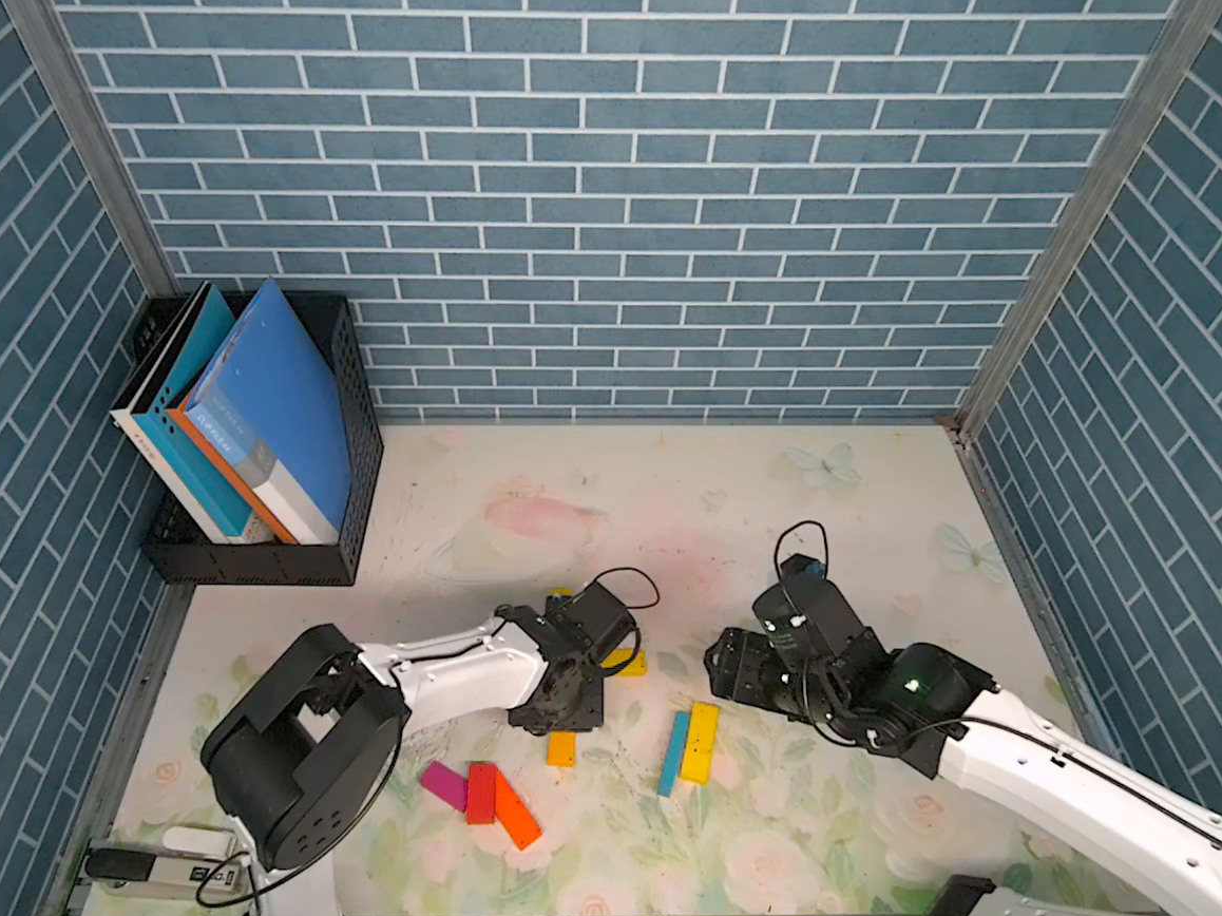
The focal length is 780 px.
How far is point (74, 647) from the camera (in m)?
0.89
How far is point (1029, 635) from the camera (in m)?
1.01
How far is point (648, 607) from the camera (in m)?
0.87
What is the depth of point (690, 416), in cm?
127.5
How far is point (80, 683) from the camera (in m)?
0.90
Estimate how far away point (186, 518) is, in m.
0.95
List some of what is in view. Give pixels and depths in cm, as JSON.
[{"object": "magenta block", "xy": [437, 780], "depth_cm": 87.2}, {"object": "teal long block", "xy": [678, 740], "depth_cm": 87.7}, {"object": "red block", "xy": [482, 798], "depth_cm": 84.3}, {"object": "blue book", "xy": [273, 394], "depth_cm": 98.1}, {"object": "black mesh file basket", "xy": [177, 542], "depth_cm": 105.3}, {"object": "orange block", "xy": [514, 816], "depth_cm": 85.1}]
